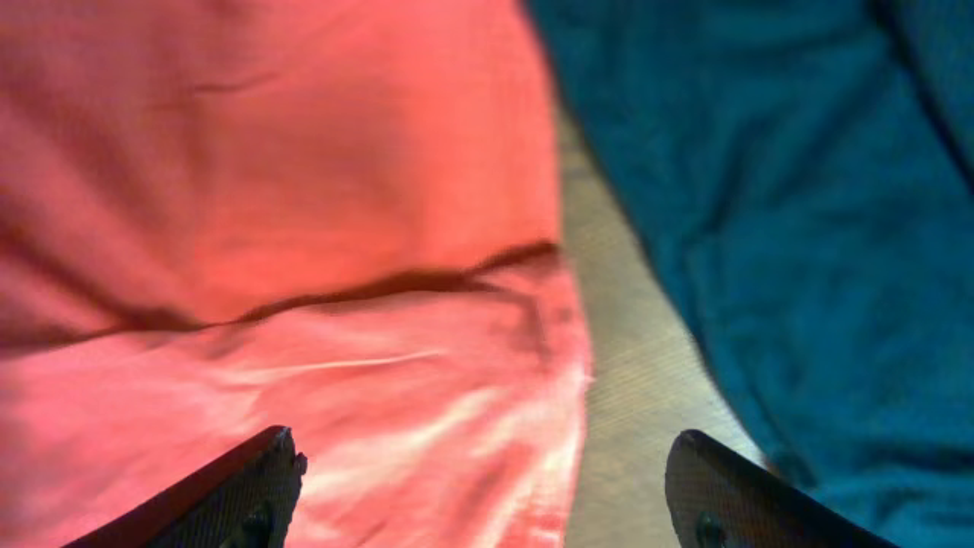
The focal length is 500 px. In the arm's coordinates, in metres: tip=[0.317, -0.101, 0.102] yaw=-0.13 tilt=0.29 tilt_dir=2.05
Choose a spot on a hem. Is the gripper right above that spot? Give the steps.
Hem: at (563, 379)
Where the gripper would land: (530, 308)
Offset right in the picture ~ 0.015 m
Offset up in the picture ~ -0.030 m
Picture right, in the arm's axes = (cos(yaw), sin(yaw)) = (cos(-0.13), sin(-0.13)) = (0.992, -0.130)
Picture up, in the arm's axes = (-sin(yaw), cos(yaw)) = (0.130, 0.992)
Move = offset right * picture right + offset up * picture up = 0.015 * (0.992, -0.130) + (-0.030) * (0.130, 0.992) = (0.011, -0.032) m
Goal = tip + move = (0.317, -0.101) + (0.011, -0.032) = (0.328, -0.133) m
Length of the move = sqrt(0.011**2 + (-0.032)**2) = 0.034 m
Lined up (within 0.02 m)? 0.034 >= 0.02, so no
